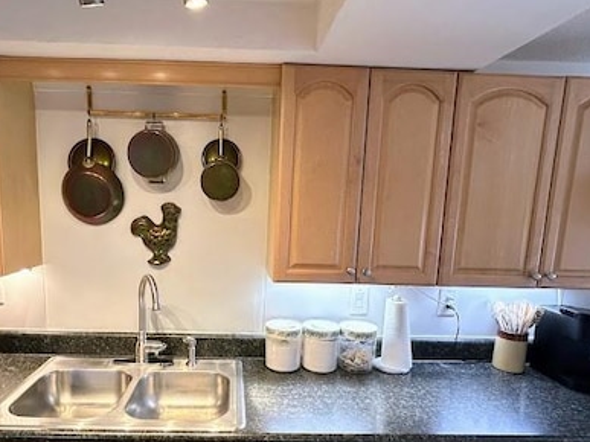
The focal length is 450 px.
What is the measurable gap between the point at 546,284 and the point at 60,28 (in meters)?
1.91

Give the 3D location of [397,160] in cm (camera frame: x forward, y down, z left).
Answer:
(170, -21, -35)

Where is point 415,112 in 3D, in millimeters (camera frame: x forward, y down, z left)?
(1705, -375, -413)

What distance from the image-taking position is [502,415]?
1.55m

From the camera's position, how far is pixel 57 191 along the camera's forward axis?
1.79m

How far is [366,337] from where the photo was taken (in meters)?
1.84

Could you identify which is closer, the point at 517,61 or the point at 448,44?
the point at 448,44

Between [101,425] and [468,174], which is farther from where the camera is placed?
[468,174]

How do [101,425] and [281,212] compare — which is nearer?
[101,425]

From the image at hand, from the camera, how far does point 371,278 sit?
5.63ft

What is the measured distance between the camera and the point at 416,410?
1.54 m

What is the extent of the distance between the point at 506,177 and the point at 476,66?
405 mm

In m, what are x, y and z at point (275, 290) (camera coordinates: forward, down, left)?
(1.93, 0.30, 0.09)

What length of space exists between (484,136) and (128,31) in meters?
1.26

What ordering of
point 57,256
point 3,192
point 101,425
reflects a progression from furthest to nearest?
point 57,256 → point 3,192 → point 101,425

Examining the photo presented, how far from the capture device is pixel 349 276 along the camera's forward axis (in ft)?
5.60

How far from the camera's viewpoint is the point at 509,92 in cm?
174

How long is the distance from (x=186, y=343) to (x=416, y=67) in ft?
4.50

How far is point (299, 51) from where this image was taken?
1.53m

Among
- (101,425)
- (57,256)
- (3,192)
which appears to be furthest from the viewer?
(57,256)

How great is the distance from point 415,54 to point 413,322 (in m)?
1.10

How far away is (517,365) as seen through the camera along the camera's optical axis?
6.32ft

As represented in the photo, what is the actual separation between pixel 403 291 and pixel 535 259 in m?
0.50
